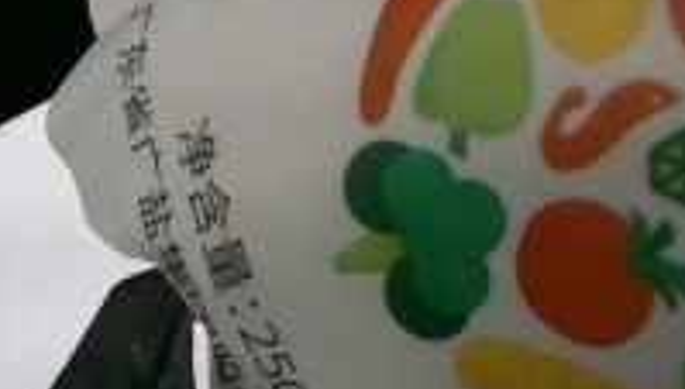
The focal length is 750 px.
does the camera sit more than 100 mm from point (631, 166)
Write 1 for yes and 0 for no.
0

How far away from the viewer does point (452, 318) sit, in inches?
That's 2.7 in.

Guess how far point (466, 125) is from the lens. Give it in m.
0.065 m, roughly.

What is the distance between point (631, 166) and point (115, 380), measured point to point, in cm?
5.4 cm

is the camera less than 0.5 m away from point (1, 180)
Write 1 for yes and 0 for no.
1

